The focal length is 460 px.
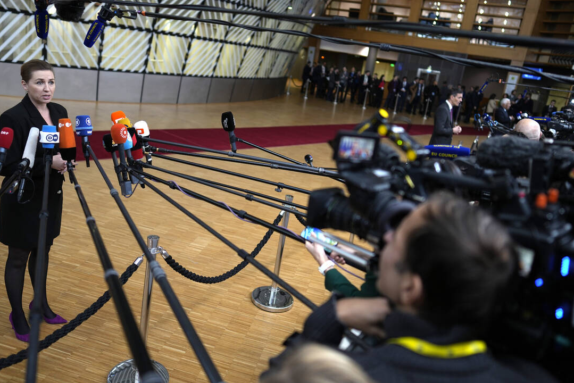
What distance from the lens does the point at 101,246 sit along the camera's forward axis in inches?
54.9

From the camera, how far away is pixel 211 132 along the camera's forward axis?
9.95m

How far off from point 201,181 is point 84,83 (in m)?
10.5

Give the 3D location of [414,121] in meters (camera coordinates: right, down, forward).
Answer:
(4.72, -2.61, 17.27)

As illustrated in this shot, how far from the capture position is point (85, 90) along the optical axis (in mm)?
11309

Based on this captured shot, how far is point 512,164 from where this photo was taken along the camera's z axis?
1250 millimetres

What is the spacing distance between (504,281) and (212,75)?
14042mm

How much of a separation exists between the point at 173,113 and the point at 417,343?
11.5 metres

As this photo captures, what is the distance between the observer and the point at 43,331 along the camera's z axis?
2.95 metres

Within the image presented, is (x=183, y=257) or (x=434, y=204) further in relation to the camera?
(x=183, y=257)

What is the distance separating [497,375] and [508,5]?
21.8 meters

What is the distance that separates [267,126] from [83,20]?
495cm

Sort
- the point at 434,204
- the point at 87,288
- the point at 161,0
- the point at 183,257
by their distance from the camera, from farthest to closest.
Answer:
the point at 161,0 → the point at 183,257 → the point at 87,288 → the point at 434,204

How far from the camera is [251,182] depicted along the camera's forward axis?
6739mm

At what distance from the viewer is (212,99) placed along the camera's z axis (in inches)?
571

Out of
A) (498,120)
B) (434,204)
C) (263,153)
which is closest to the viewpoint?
(434,204)

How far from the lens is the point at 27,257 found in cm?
283

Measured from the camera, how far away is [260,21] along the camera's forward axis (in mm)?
13642

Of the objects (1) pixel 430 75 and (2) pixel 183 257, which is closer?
(2) pixel 183 257

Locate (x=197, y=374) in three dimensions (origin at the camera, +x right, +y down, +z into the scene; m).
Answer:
(-0.54, 1.11, 2.80)

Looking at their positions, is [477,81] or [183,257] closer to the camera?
[183,257]

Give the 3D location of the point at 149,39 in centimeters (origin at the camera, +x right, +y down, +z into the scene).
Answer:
(-357, -393, 1187)

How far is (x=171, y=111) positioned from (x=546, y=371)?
1181 centimetres
